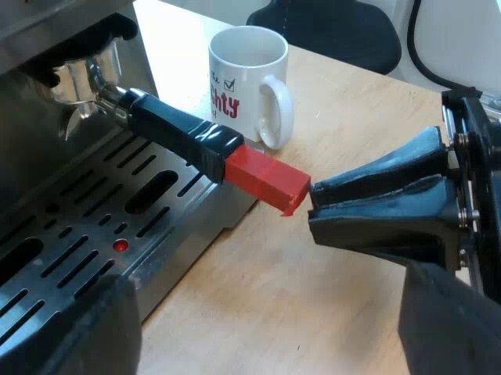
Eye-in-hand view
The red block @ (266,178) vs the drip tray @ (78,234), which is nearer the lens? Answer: red block
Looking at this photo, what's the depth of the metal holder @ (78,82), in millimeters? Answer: 287
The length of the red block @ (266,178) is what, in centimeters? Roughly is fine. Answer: 5
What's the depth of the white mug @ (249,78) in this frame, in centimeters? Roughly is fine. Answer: 46
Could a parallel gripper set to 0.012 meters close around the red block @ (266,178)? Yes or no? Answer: No.
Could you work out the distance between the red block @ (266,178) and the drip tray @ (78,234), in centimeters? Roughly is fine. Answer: 17
